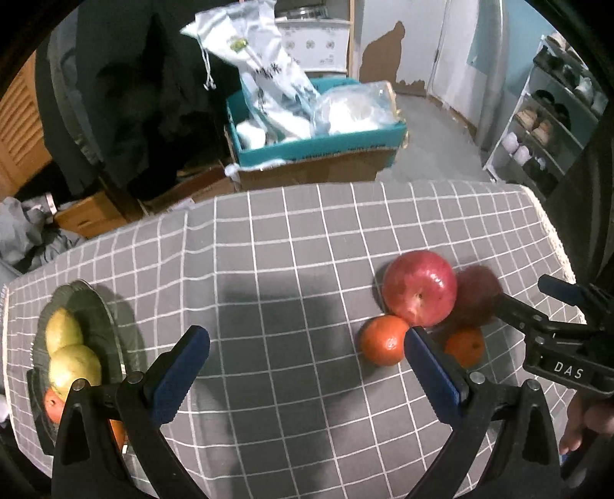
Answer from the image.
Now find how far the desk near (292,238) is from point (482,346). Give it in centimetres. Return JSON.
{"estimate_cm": 23.3}
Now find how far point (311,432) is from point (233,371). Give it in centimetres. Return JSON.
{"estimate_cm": 8.8}
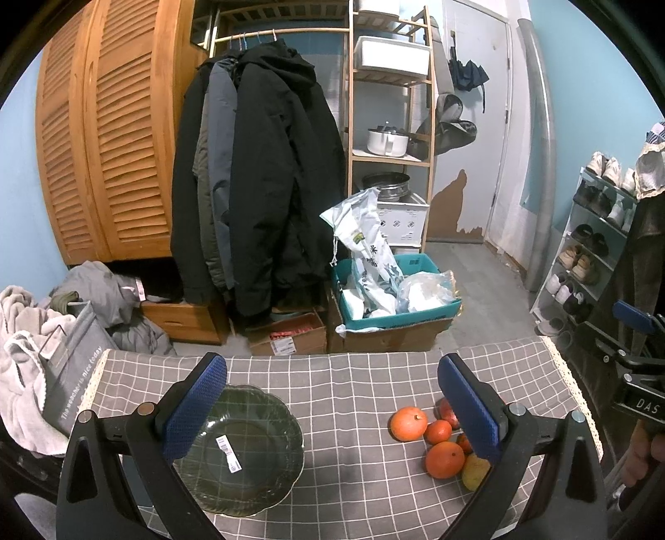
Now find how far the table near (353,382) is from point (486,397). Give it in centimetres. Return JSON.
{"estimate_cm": 40.7}
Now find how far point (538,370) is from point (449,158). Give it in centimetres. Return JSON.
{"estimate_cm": 149.6}
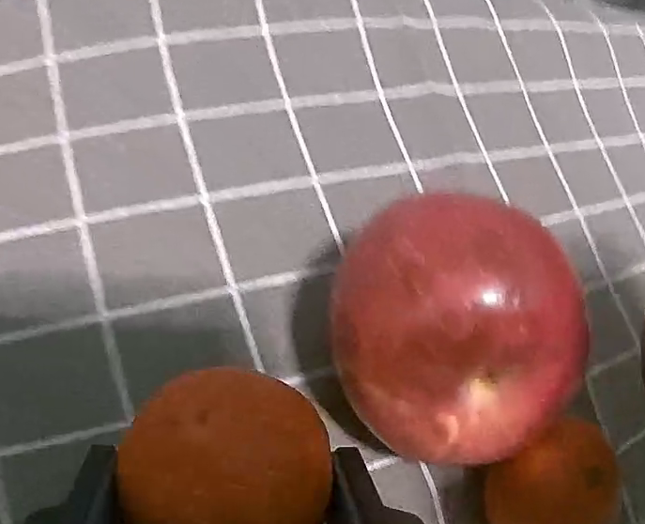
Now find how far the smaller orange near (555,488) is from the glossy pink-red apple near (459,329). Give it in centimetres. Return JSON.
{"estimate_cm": 5.9}
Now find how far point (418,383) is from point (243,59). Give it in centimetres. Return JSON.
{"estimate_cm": 13.7}
